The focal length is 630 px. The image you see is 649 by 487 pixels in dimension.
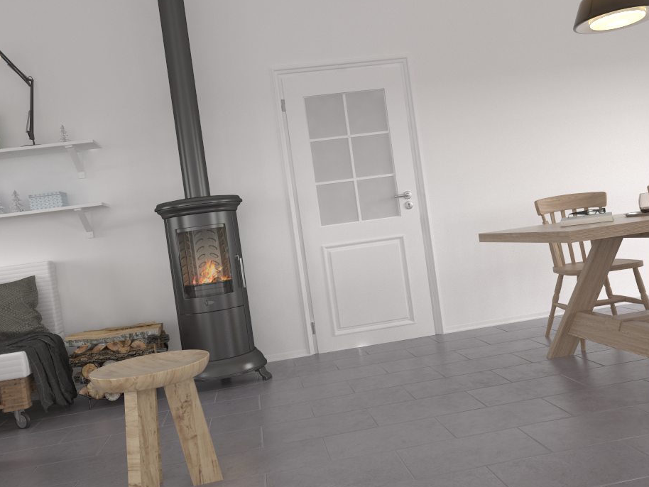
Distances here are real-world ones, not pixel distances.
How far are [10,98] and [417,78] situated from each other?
283cm

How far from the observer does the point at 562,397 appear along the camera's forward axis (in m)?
2.79

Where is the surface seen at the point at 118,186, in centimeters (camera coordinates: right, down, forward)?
(-142, -40, 438)

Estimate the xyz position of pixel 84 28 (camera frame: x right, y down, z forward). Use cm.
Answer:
(-164, -148, 435)

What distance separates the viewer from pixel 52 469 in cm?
279

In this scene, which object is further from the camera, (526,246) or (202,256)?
(526,246)

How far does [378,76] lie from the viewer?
4.60 metres

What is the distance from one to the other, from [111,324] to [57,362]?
589mm

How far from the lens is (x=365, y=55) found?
15.0ft

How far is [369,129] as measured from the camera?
15.1 ft

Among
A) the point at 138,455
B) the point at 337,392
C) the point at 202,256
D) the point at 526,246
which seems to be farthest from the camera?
the point at 526,246

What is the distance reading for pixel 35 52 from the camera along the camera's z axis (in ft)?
14.1

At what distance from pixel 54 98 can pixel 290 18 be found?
1722 millimetres

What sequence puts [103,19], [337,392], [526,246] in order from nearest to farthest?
[337,392], [103,19], [526,246]

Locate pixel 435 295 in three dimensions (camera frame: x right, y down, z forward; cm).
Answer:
(83, 39, 466)

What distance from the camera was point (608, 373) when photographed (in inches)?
121

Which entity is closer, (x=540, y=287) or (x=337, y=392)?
(x=337, y=392)

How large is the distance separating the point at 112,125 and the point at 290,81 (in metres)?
1.28

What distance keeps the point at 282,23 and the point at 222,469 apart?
10.5 ft

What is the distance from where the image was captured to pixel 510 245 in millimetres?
4722

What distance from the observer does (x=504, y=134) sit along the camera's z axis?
4713 mm

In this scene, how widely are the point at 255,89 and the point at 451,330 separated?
7.43ft

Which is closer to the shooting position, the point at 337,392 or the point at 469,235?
the point at 337,392
